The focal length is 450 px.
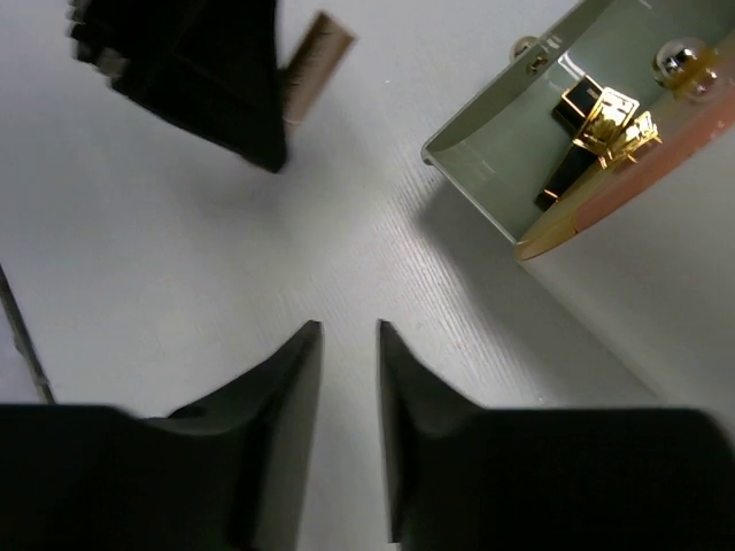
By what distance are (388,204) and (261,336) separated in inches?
5.59

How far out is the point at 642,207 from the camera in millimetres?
145

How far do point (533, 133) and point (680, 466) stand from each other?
34.2 cm

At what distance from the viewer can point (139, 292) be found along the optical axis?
356mm

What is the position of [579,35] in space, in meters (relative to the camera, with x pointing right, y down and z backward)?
(0.148, -0.173, -0.311)

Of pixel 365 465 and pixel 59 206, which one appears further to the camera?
pixel 59 206

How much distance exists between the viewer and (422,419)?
72 mm

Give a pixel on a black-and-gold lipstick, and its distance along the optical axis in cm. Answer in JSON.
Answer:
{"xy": [588, 124], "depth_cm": 29.8}

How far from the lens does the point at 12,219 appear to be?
1.213 ft

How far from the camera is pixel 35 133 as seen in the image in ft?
1.236

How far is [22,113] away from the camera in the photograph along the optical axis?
0.380 metres

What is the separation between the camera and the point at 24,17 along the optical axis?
0.389m

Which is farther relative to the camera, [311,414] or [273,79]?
[273,79]

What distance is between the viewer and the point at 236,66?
0.594 ft

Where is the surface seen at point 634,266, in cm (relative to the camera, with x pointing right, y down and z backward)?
(9.6, -0.6, -16.1)

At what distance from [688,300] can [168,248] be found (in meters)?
0.341

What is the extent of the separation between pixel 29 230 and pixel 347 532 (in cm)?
35.1
